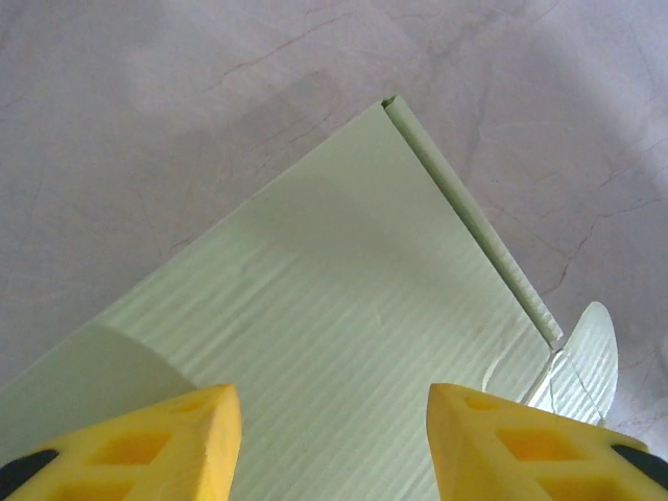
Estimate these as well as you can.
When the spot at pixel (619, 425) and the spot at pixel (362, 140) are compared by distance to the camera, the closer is the spot at pixel (362, 140).
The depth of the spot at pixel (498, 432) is 3 in.
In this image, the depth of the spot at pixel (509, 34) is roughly 8 in.
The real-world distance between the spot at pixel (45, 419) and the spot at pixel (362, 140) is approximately 4 in.
